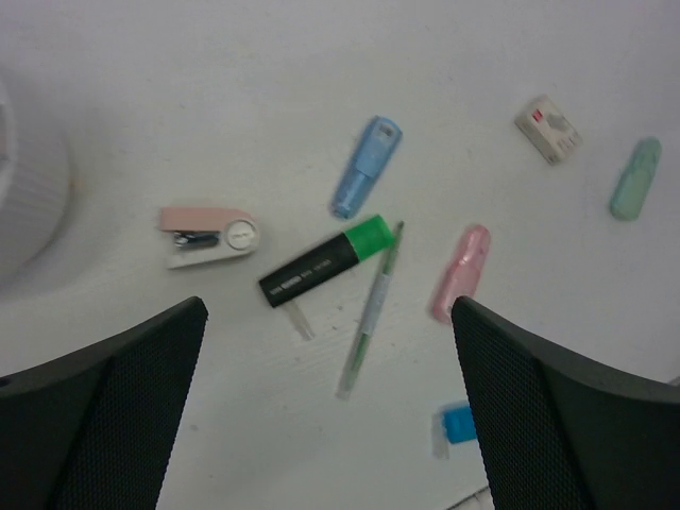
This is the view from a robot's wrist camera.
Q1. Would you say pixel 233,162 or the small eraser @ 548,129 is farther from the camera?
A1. The small eraser @ 548,129.

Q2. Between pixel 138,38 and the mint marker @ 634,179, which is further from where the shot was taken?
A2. The mint marker @ 634,179.

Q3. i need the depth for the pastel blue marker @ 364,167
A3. About 31.6cm.

